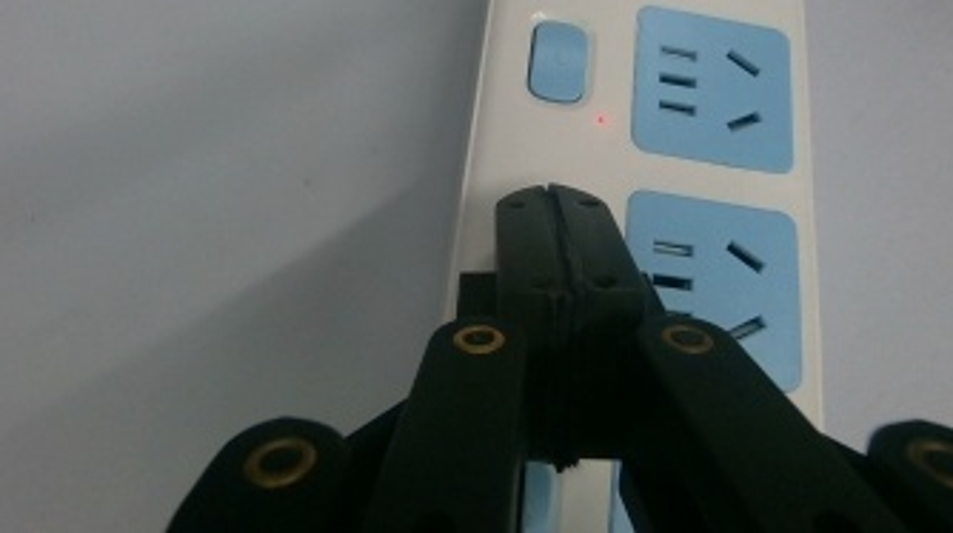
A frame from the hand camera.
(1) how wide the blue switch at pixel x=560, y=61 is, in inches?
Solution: ~0.5in
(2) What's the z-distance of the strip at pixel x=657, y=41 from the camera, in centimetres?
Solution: ~12.8cm
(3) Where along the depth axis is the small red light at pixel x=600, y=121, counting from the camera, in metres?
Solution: ~0.121m
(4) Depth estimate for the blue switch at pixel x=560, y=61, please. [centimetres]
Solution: ~12.4cm
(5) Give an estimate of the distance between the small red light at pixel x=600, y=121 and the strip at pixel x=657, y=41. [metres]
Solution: ~0.023m
